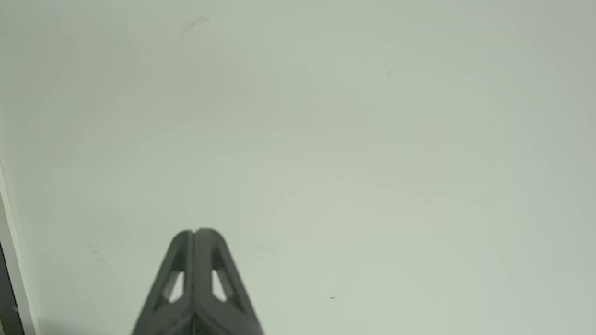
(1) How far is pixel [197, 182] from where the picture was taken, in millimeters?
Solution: 373
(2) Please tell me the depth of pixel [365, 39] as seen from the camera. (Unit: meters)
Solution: 0.336
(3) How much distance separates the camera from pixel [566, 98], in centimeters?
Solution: 34.7
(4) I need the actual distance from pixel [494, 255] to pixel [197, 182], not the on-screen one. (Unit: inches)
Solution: 9.3
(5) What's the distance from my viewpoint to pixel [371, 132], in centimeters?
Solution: 35.3
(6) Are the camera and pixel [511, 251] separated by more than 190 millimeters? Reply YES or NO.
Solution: YES
